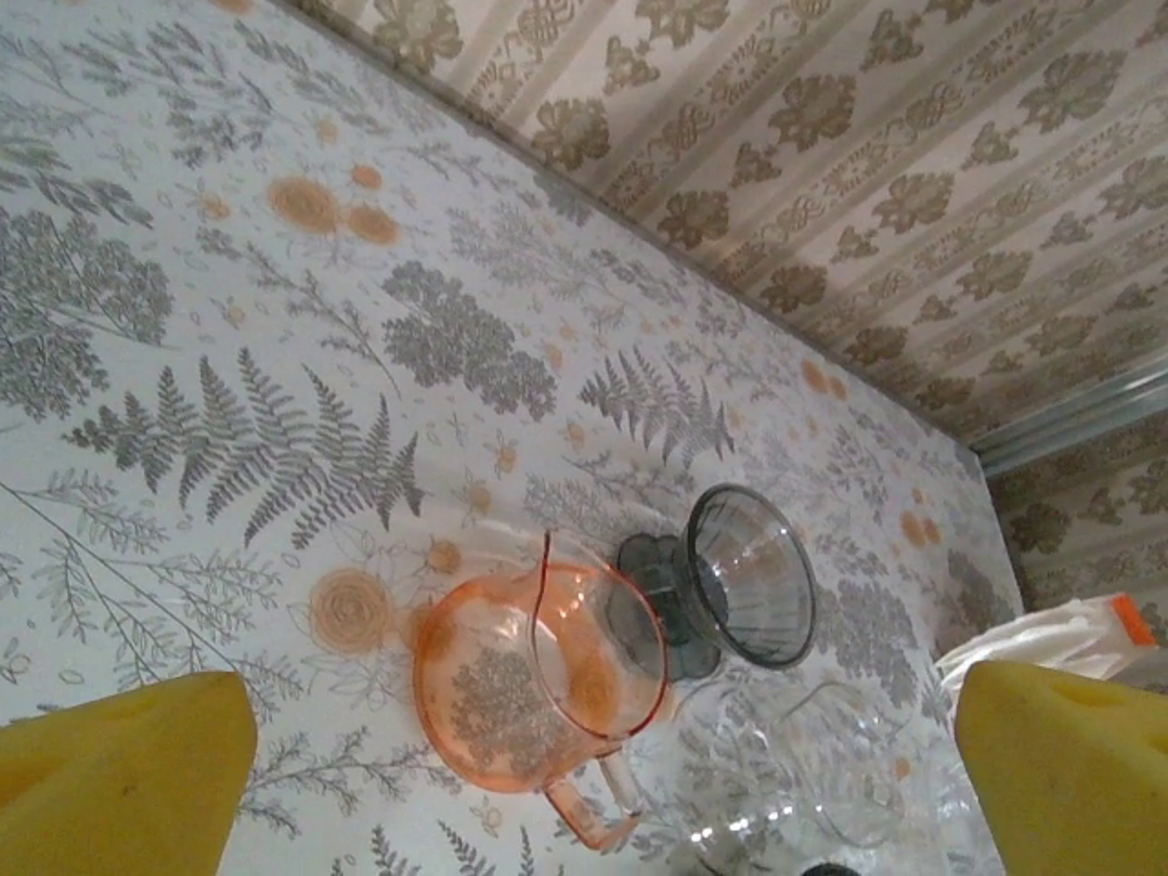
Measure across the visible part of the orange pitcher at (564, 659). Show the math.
Real span ≈ 11.7 cm
Edges: (494, 789), (614, 569)
Span in pixels = √((614 - 494)² + (789 - 569)²) = 251 px
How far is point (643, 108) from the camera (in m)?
0.568
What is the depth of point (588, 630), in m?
0.370
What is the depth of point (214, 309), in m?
0.351
